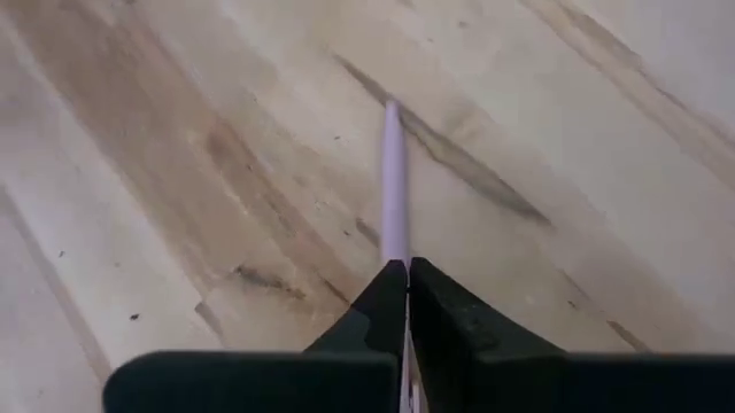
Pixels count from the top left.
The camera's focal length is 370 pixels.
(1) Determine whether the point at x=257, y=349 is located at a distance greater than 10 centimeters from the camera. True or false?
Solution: True
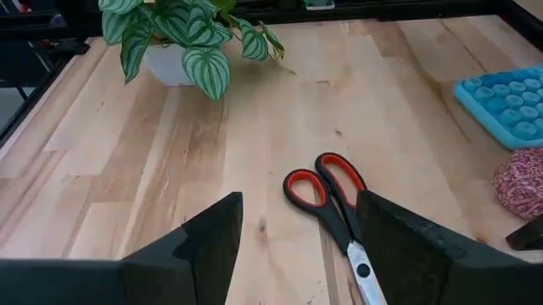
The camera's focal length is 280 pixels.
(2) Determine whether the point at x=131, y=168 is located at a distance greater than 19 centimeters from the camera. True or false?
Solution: True
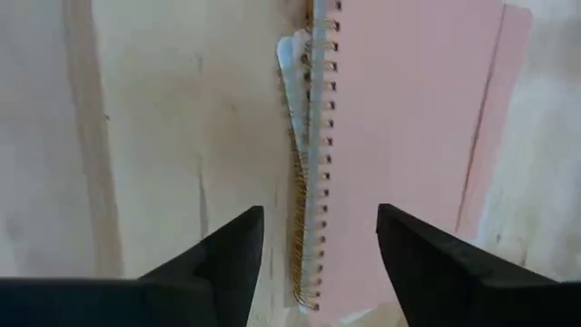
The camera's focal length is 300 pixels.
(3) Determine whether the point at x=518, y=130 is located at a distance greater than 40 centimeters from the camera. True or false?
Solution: False
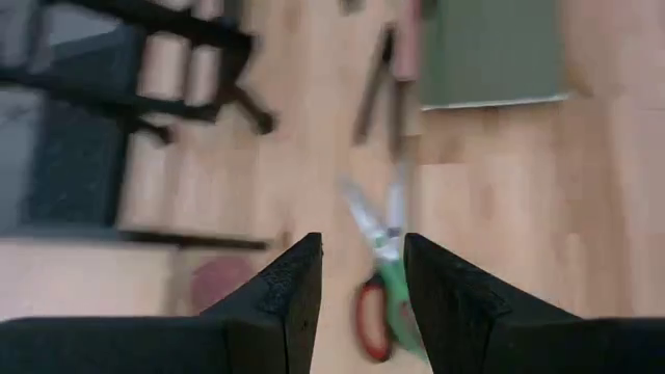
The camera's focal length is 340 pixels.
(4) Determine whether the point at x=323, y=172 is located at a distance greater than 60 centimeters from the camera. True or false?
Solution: False
